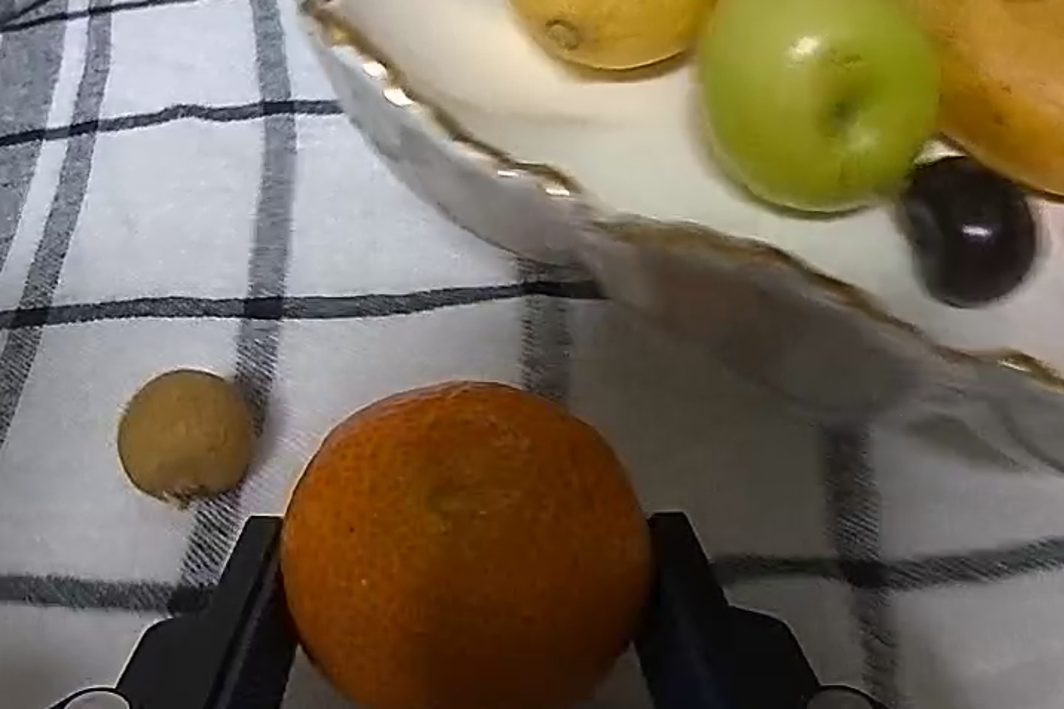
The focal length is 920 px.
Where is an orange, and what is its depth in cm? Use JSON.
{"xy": [467, 558], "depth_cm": 9.4}
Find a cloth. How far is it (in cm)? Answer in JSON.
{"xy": [6, 228], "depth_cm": 20.1}
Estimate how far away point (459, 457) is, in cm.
10.1
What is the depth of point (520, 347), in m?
0.168
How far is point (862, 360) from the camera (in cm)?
9.0
